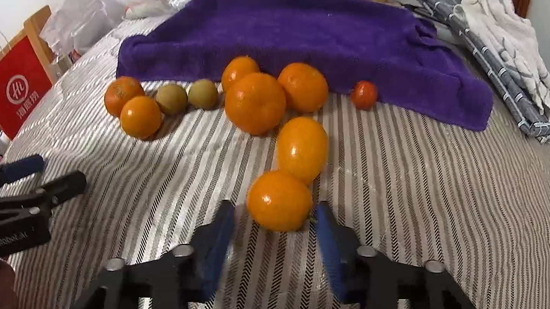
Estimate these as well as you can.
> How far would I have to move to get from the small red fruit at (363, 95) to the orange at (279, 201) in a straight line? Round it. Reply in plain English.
A straight line from the small red fruit at (363, 95) to the orange at (279, 201) would be 5 inches long.
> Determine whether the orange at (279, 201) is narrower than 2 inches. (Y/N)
Y
